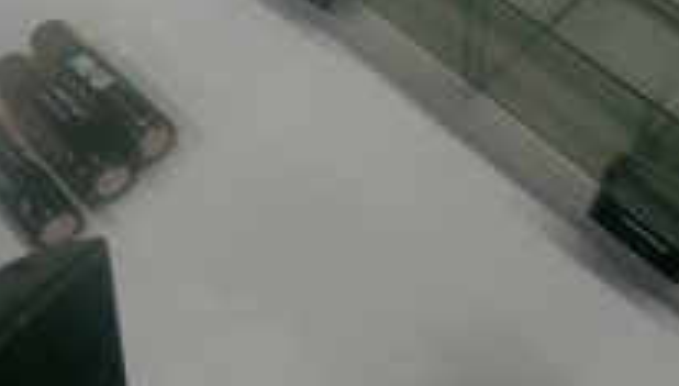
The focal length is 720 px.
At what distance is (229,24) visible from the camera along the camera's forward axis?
0.212 m

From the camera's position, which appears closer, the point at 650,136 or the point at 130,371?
the point at 650,136

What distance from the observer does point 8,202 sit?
0.181 meters

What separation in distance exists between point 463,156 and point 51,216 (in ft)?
0.334

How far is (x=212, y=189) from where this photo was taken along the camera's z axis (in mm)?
188

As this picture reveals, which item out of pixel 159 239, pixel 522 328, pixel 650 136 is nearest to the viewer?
pixel 650 136

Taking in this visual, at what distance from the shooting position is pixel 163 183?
19.1 cm

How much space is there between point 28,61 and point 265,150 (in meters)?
0.069

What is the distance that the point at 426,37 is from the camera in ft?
0.625

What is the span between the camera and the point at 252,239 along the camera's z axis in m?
0.180

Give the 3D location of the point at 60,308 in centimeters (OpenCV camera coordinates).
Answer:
(-3.0, 1.3, 8.0)

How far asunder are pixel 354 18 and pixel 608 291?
4.07 inches

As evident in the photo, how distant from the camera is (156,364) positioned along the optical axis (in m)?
0.169

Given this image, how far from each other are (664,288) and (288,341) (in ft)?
0.291

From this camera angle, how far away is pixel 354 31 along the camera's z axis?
0.205m

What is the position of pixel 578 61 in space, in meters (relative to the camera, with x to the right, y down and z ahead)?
(0.049, -0.027, 0.144)

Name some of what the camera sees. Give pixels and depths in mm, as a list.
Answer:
- batteries [54, 133]: 189 mm

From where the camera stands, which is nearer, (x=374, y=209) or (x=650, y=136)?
(x=650, y=136)
